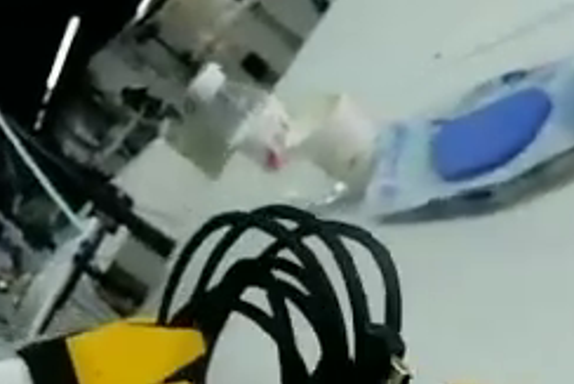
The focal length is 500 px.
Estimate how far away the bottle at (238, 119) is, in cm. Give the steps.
True size ≈ 6.0 cm
Edge pixels: (226, 143), (256, 87)
Size in the image = √((256 - 226)² + (143 - 87)²) = 64 px
Depth = focal length × true size / size in the image = 500 × 6.0 / 64 = 46.9 cm
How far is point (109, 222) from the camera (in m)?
0.878
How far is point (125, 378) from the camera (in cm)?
15.5
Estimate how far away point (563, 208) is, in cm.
26.3
